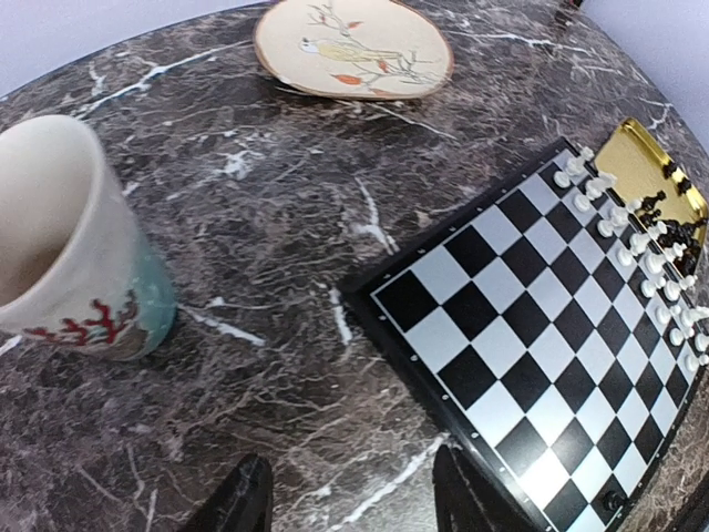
Prompt: Approach-axis distance from fingertips to the mug at pixel (86, 288), please. In m, please.
Response: 0.04

Prompt: The board at pixel (513, 321) is to the right of the end effector, true?
Response: yes

Prompt: If the hand keeps moving straight where it points, how far until the fingertips are level with the board at pixel (513, 321)? In m, please.
Response: 0.15

Prompt: What planar move lines the claw up with the mug at pixel (86, 288), no forward motion? In m, please.
Response: left 0.10 and up 0.03

